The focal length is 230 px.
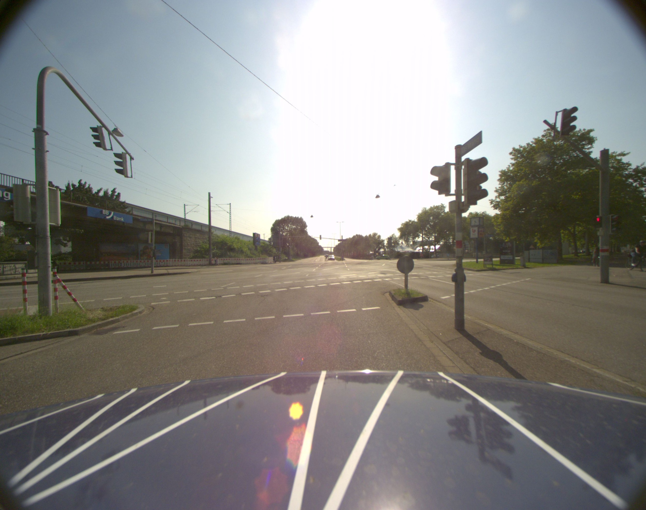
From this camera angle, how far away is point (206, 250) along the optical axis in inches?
1562

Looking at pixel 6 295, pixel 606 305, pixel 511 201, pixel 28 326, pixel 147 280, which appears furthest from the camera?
pixel 511 201

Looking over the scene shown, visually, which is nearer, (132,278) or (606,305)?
(606,305)

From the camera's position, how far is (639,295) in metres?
8.77

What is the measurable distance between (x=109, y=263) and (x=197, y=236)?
42.2 feet

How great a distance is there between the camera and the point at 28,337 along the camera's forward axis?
177 inches

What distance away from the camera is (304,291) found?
32.9 feet

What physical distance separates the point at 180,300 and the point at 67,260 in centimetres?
3828

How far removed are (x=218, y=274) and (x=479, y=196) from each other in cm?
1870

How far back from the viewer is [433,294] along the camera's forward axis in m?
8.83

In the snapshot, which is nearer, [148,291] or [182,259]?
[148,291]

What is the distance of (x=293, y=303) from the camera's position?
781 cm

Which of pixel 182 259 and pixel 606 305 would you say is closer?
pixel 606 305

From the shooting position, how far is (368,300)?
8000 millimetres

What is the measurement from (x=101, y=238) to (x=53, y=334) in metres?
34.9

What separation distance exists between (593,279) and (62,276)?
33777 mm

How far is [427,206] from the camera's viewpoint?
79.5 m

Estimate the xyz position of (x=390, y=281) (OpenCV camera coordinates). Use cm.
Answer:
(362, 132, 1244)

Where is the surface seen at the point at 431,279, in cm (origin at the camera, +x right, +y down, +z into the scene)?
(668, 133, 1409)

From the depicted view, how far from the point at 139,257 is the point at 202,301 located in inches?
1267

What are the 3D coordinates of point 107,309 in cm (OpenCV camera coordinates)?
(-688, 166, 720)

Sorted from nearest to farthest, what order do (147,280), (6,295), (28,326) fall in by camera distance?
(28,326)
(6,295)
(147,280)

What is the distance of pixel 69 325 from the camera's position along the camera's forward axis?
5.07 meters
